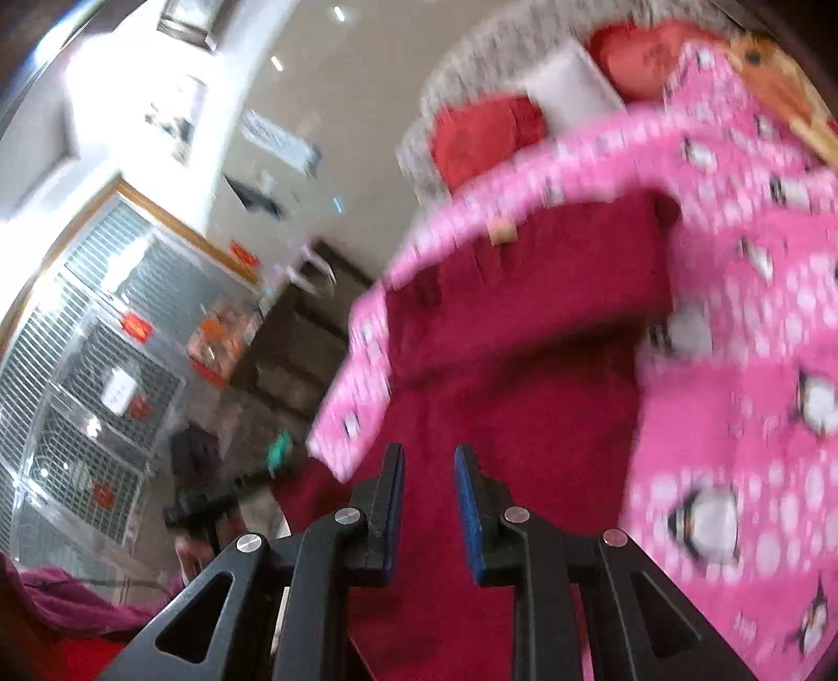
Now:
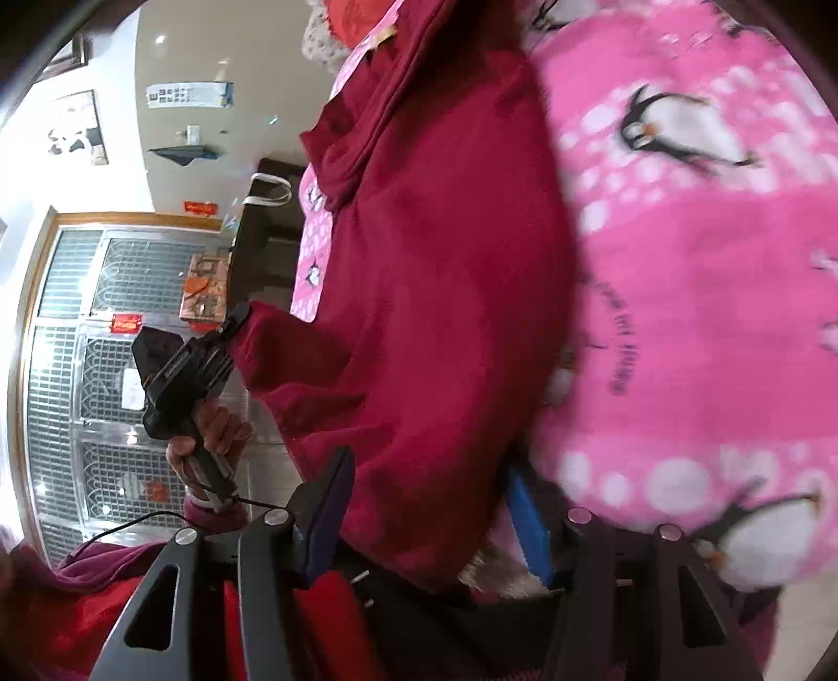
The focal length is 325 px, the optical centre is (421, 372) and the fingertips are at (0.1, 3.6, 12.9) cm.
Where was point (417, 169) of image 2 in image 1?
[504, 422]
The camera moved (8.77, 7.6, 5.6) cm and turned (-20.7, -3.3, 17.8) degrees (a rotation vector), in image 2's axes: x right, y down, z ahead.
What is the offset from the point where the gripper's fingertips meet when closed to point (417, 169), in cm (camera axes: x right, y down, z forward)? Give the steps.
Match in image 1: (504, 422)
Lens distortion: too large to triangulate
Depth by eye ≈ 19.5 cm
Right of the camera ≈ -0.3 cm
Down from the camera ≈ -14.2 cm
Offset = (right, down, depth) − fingertips = (-0.3, -14.2, 19.5) − (0.1, 3.6, 12.9) = (-0.4, -17.8, 6.6) cm
Is that point where the fingertips would close? no
